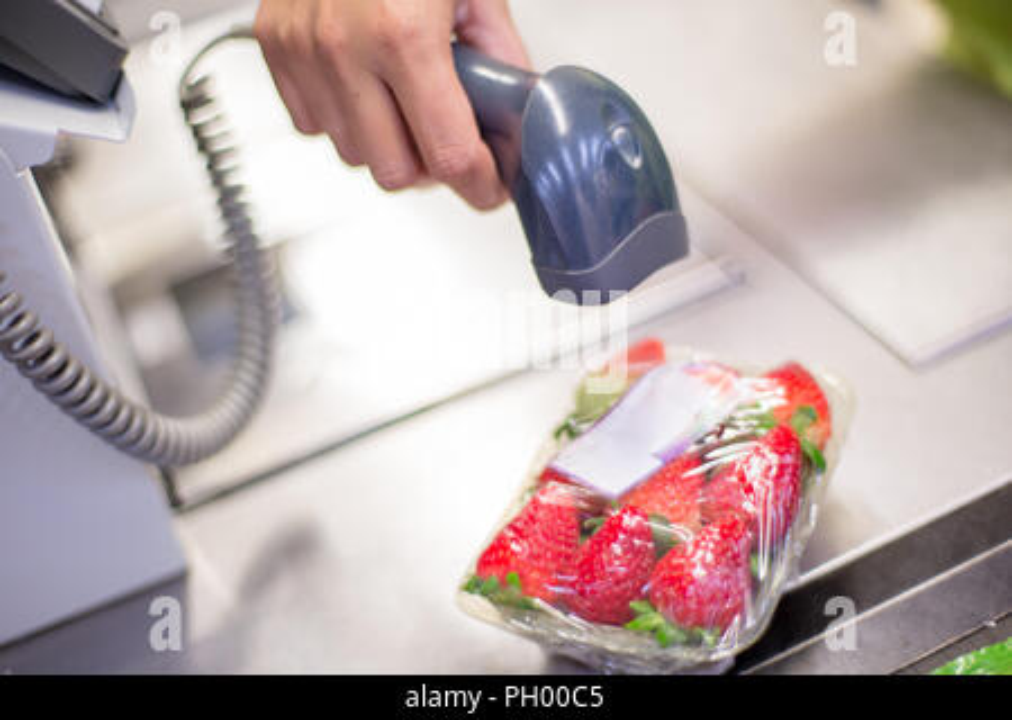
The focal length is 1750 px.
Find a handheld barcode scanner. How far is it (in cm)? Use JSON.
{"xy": [579, 176], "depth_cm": 66.1}
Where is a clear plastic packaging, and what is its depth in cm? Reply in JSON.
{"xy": [662, 514], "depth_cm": 70.8}
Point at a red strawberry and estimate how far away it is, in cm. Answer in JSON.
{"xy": [612, 568], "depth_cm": 68.9}
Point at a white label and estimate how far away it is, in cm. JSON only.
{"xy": [646, 430], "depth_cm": 73.6}
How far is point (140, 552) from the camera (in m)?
0.804
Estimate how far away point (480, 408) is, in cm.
86.5
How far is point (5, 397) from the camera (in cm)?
72.7
